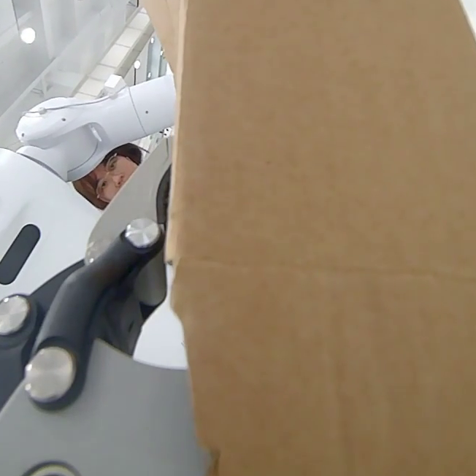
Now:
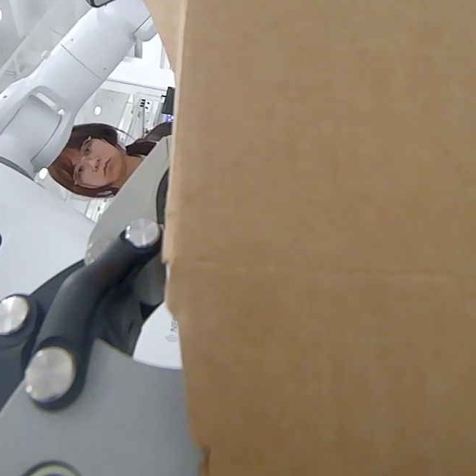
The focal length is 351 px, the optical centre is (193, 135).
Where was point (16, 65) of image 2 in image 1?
[43, 84]
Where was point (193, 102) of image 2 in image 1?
moved
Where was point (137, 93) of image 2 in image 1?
hidden
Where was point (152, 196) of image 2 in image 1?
on the gripper
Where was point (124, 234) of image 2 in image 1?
on the gripper
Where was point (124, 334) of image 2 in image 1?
on the gripper
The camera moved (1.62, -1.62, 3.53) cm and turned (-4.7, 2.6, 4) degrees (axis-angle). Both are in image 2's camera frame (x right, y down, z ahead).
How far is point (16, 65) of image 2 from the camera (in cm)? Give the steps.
Same point in image 1: (43, 84)
Lens distortion: small
With the camera's turn undone = (43, 84) rotated by (4.7, -2.6, -4) degrees = (17, 64)
Shift in x = 17 - 16 = 1 px, too small to triangulate
Depth ~ 544.5 cm
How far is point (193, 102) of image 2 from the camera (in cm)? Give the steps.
Same point in image 1: it moved, so can't triangulate
Depth ~ 7.0 cm
